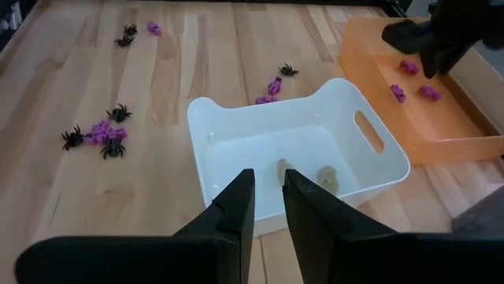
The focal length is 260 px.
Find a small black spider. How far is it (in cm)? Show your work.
Pixel: (114, 149)
Edge pixels: (102, 149), (124, 147)
Size in pixels = sqrt((124 - 102)**2 + (149 - 147)**2) = 22 px
True size ~ 2.6 cm
Distance = focal length * true size / size in pixels = 260 * 2.6 / 22 = 30.7 cm
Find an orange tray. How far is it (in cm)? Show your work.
Pixel: (443, 131)
Edge pixels: (348, 24), (466, 160)
Size in pixels = sqrt((466 - 348)**2 + (160 - 24)**2) = 180 px
True size ~ 26.4 cm
Distance = focal length * true size / size in pixels = 260 * 26.4 / 180 = 38.1 cm
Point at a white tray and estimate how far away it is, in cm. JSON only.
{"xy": [303, 130], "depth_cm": 34.9}
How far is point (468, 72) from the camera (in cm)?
40.7
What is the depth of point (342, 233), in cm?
6.0
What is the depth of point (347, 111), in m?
0.311
